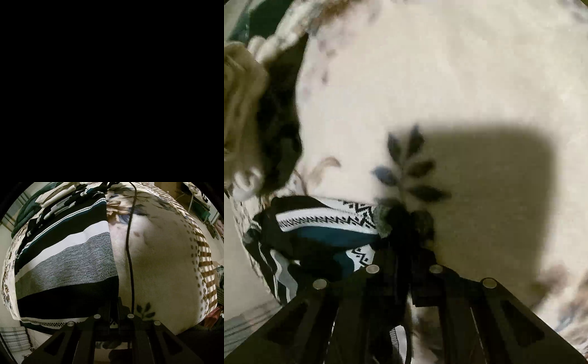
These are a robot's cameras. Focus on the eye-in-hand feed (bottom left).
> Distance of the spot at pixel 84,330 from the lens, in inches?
The spot at pixel 84,330 sits about 2.2 in away.
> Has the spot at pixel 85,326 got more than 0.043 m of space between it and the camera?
Yes
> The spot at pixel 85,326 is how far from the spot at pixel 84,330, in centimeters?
Looks like 0.6 cm.
